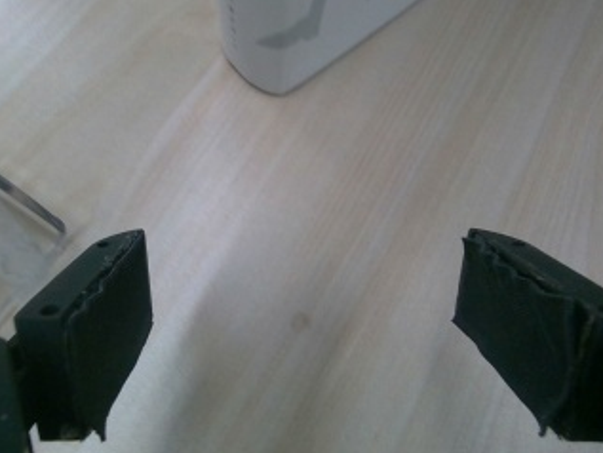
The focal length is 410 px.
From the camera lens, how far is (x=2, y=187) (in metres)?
0.139

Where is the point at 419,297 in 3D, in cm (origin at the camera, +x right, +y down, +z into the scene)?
(3.9, 2.4, 14.1)

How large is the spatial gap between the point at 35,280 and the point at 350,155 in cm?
11.9

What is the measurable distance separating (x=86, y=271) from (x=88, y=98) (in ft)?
0.350

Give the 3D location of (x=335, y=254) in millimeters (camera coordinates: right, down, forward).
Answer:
(11, 9, 143)

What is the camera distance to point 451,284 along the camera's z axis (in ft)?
0.473

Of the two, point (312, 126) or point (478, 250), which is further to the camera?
point (312, 126)

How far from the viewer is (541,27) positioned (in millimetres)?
183

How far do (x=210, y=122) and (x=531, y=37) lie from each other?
0.139 m

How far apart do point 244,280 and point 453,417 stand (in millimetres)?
77

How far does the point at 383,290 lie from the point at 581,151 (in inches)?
3.76

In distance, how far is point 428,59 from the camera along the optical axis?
0.173 m

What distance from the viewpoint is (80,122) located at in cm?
15.0

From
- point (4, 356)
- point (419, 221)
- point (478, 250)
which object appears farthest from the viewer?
point (419, 221)

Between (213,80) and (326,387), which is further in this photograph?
(213,80)

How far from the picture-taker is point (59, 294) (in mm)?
67

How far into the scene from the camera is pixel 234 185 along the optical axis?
0.147 metres

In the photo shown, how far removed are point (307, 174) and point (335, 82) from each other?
0.042 metres

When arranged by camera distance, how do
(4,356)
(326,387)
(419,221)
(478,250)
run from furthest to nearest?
1. (419,221)
2. (326,387)
3. (478,250)
4. (4,356)

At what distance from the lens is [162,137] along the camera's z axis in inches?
5.93

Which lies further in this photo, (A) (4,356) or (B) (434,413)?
(B) (434,413)

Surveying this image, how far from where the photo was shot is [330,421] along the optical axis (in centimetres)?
12.7

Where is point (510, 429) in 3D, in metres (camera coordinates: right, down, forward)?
(0.063, 0.062, 0.132)
